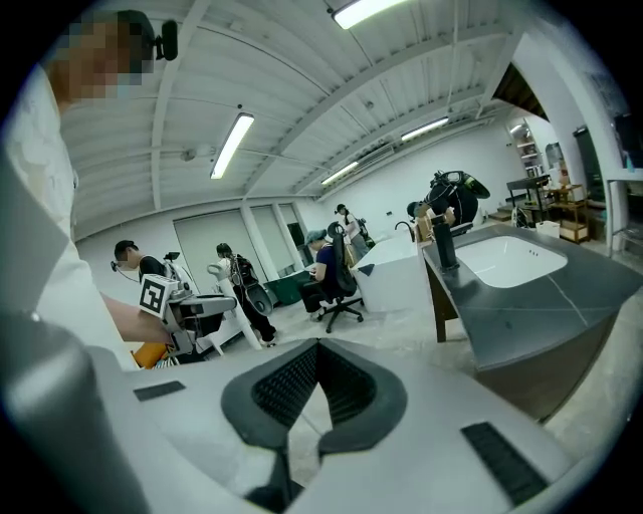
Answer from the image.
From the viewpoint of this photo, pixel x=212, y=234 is two hundred seventy-seven centimetres away.
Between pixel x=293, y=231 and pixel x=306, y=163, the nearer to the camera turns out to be pixel x=306, y=163.
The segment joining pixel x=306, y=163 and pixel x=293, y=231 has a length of one hundred ninety-nine centimetres.
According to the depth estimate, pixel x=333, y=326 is one hundred seventy-five centimetres from the camera.
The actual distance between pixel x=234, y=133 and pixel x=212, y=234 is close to two hundred nineteen centimetres.
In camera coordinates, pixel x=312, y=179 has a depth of three hundred seventy-eight centimetres.
